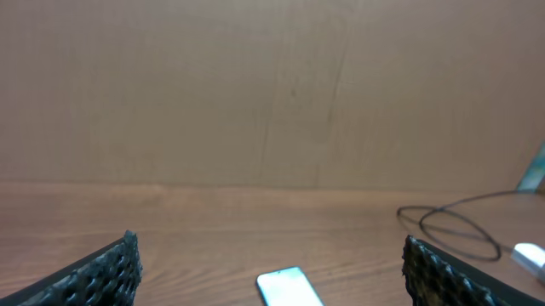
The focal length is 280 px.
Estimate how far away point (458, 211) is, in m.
0.707
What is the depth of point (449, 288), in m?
0.072
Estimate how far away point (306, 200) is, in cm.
65.5
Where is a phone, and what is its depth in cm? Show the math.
Location: (286, 289)
Endpoints: (258, 286), (311, 286)
Size in the image = 311 - 258 = 53 px
True size: about 7.9 cm
Depth = focal length * true size / size in the image = 280 * 7.9 / 53 = 41.7 cm
